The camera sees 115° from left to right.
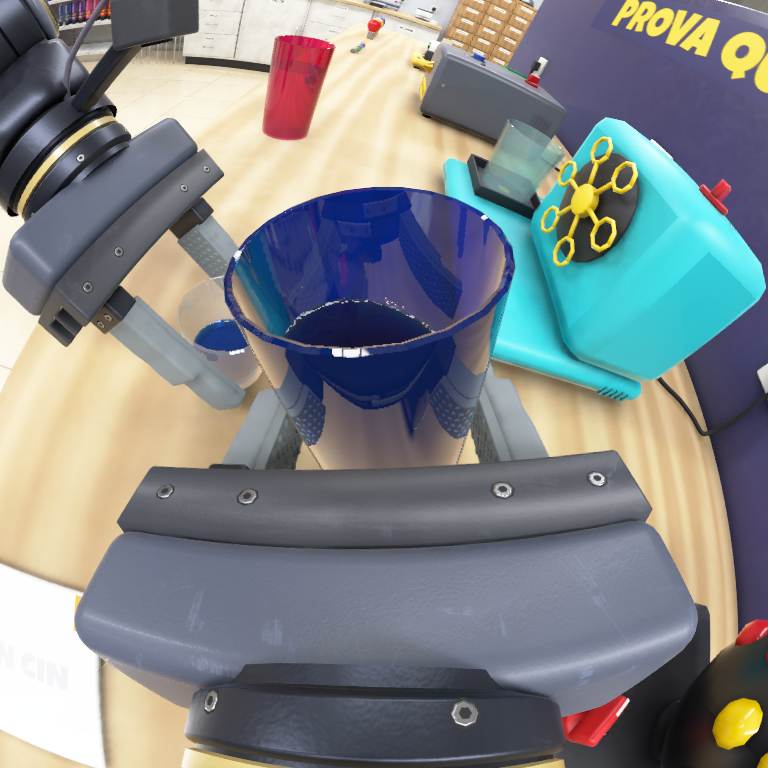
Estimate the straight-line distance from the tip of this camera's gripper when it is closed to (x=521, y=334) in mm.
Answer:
153

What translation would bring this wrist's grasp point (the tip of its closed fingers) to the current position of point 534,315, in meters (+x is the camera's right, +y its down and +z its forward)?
(0.121, -0.050, 0.128)

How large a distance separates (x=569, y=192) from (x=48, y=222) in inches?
14.07

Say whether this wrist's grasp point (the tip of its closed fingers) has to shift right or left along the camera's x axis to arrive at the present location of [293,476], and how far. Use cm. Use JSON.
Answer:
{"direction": "left", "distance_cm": 2.0}

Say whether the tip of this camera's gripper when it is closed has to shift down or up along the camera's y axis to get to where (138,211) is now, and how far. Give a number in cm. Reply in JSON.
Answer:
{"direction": "up", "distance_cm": 6.7}

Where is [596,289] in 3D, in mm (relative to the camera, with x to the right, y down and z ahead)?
(153, -68, 240)

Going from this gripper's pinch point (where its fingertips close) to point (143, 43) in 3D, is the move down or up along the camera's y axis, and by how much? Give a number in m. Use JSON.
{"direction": "up", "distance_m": 0.102}

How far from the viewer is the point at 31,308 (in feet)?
0.362

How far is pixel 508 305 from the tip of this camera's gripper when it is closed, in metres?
0.165

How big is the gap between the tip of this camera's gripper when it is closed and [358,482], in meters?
0.093

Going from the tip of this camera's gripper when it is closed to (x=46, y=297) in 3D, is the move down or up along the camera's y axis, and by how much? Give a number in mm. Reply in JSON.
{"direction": "up", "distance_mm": 28}

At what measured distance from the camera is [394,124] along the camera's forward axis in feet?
1.604

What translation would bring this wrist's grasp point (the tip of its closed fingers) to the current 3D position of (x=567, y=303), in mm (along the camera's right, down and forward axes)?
(143, -57, 109)

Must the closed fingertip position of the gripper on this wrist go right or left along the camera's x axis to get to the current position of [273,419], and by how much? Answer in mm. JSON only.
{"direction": "left", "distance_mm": 36}

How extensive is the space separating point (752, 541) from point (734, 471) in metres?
0.092

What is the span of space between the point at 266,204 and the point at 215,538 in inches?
12.40

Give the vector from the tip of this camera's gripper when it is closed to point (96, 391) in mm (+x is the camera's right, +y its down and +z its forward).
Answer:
(-171, 10, 19)

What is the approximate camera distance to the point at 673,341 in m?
0.233

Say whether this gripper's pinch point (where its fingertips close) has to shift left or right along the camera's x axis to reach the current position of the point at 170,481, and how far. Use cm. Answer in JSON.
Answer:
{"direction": "left", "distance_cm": 4.9}

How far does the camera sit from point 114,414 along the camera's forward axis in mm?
181
